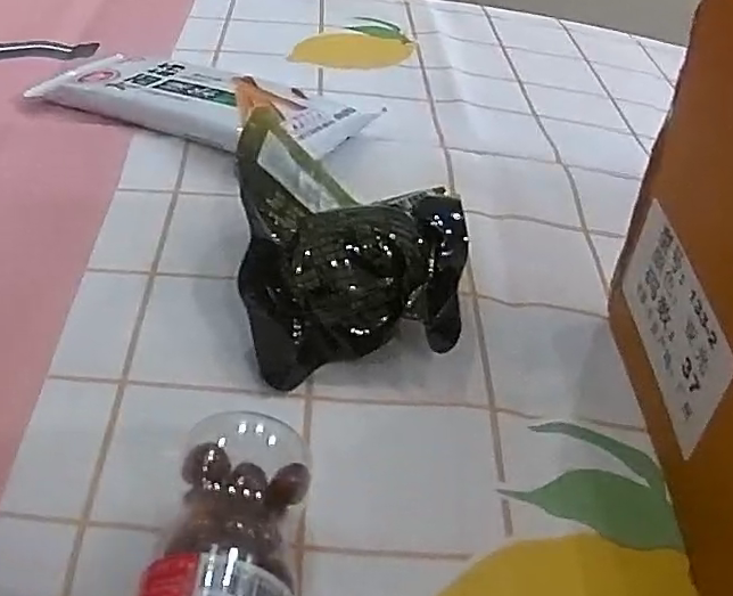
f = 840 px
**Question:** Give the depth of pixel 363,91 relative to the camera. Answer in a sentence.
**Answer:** Seen from the camera, pixel 363,91 lies at a depth of 37.5 cm.

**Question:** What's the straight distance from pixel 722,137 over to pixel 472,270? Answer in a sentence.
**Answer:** The straight-line distance between pixel 722,137 and pixel 472,270 is 10.1 cm.

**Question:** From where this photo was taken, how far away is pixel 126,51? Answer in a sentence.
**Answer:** Pixel 126,51 has a depth from the camera of 39.0 cm.

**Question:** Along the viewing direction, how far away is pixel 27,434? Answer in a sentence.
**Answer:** The z-distance from the camera to pixel 27,434 is 19.7 cm.

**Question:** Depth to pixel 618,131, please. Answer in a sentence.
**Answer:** Pixel 618,131 sits 38.2 cm from the camera.

